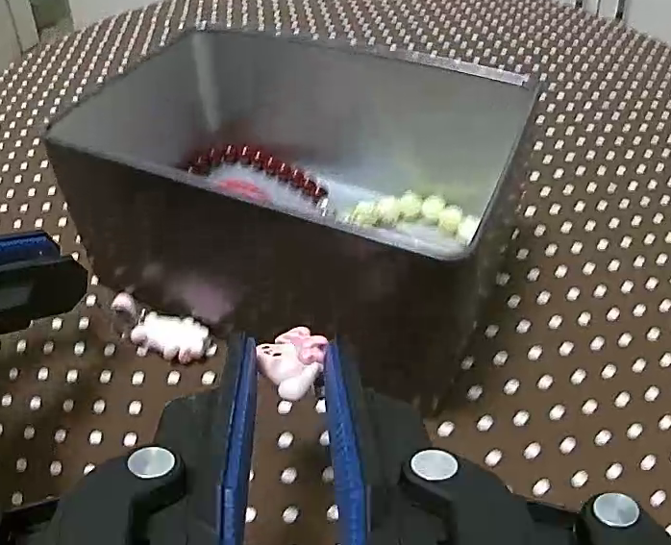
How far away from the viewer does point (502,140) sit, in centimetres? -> 20.0 cm.
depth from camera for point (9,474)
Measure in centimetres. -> 15.6 cm.
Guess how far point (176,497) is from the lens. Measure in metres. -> 0.074 m.
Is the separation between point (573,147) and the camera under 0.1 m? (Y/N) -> N.
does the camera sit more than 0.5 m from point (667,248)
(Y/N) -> N.
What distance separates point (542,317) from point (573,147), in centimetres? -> 11.5 cm.
